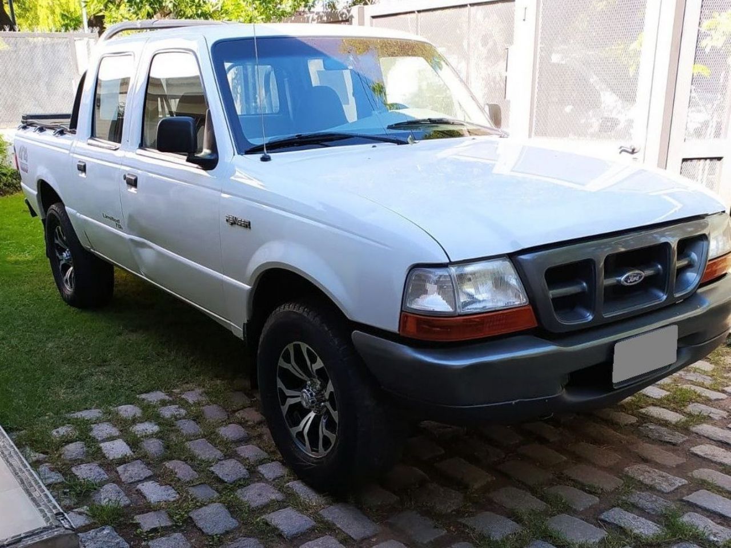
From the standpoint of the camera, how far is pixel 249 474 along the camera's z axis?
10.9 feet

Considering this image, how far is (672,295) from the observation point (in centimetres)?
282

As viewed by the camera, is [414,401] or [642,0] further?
[642,0]

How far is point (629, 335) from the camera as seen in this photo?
8.71 ft

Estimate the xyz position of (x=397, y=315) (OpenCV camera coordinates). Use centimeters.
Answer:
(11, 15, 249)

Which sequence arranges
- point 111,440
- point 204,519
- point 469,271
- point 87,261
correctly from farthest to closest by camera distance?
point 87,261
point 111,440
point 204,519
point 469,271

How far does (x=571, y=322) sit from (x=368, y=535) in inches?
46.7

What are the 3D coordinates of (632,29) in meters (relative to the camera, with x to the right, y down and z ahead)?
(2.45, -2.24, 6.48)

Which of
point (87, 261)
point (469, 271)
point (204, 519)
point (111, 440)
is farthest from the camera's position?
point (87, 261)

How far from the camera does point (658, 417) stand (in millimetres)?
3746

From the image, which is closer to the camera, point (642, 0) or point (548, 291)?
point (548, 291)

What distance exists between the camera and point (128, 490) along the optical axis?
321cm

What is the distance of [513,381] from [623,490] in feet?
3.46

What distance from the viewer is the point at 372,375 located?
2725 millimetres

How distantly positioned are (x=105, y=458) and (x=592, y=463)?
235 centimetres

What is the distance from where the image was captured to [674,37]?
6262 mm

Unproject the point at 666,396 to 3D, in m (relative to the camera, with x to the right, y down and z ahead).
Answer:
(1.70, 0.69, 3.99)

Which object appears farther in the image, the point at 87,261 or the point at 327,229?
the point at 87,261

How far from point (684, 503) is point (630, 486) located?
0.23 metres

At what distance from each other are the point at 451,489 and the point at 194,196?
189 cm

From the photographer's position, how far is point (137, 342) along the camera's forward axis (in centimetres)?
499

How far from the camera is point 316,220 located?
2811mm

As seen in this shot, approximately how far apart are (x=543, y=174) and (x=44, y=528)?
2413 mm
